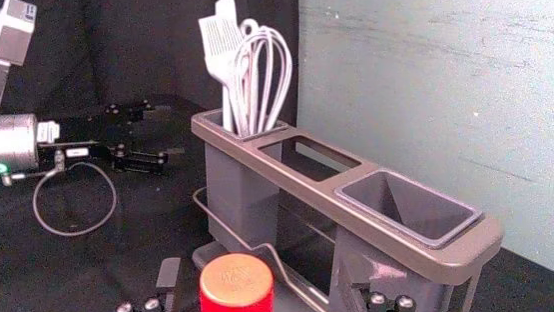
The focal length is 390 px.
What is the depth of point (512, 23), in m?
0.624
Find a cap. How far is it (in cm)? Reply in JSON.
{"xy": [235, 297], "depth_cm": 14.6}
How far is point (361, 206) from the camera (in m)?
0.214
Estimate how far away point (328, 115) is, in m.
0.968
